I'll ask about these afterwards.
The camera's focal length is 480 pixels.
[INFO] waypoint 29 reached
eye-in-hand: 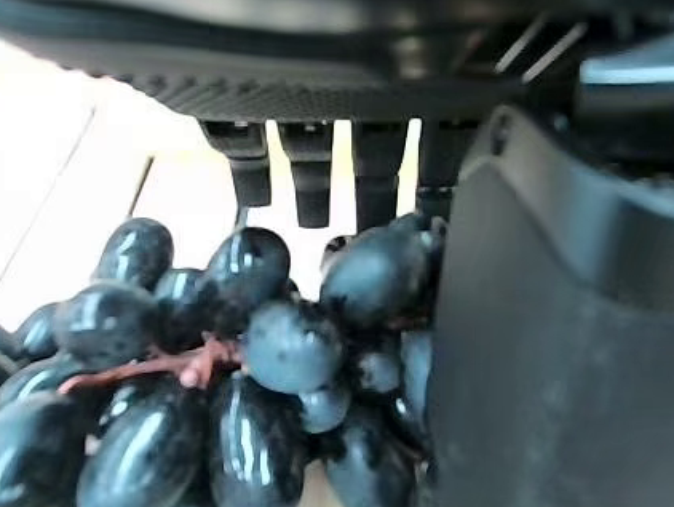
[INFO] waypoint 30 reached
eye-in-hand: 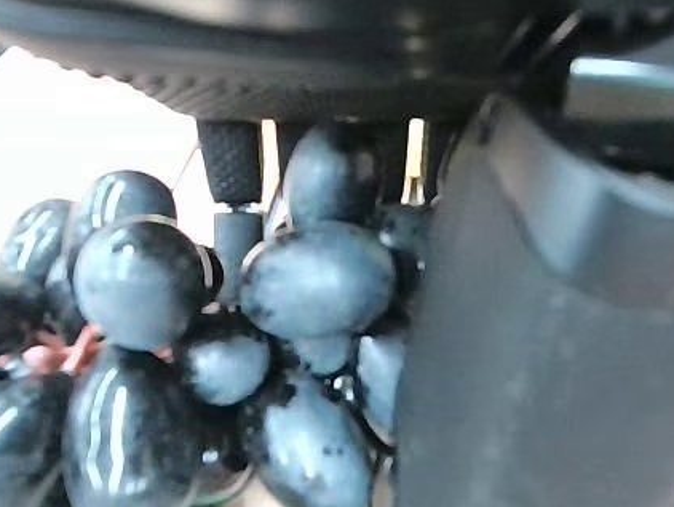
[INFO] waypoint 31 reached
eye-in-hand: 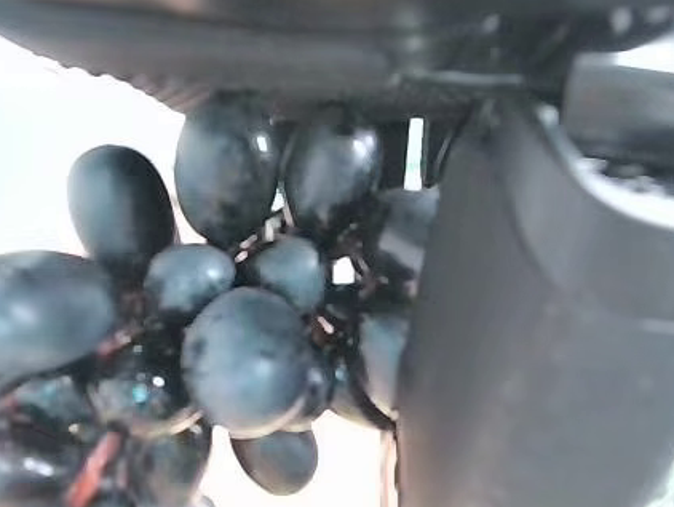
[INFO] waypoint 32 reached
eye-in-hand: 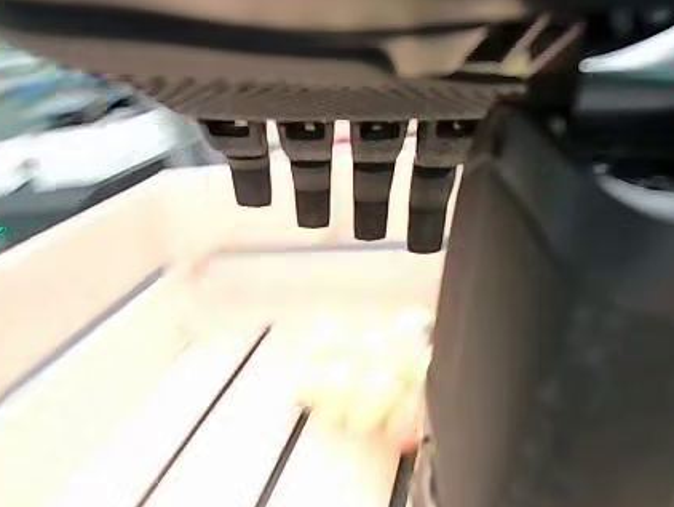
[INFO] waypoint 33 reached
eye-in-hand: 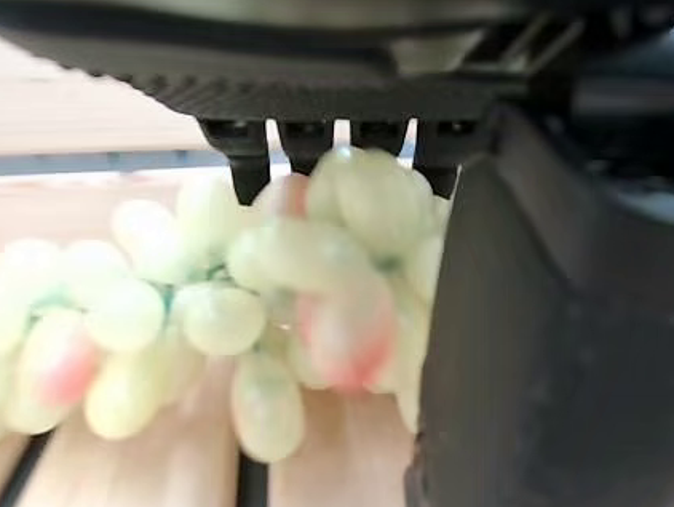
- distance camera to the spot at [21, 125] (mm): 195
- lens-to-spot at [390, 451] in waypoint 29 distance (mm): 92
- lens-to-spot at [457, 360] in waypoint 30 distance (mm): 66
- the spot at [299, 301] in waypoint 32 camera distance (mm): 359
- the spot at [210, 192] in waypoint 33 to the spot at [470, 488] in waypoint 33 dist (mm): 106
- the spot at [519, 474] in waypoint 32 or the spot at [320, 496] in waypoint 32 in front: spot at [519, 474] in waypoint 32
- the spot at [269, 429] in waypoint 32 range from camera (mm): 264
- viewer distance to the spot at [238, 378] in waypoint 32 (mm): 309
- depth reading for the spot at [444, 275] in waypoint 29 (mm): 72
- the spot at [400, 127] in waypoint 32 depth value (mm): 87
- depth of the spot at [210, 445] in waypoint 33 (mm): 140
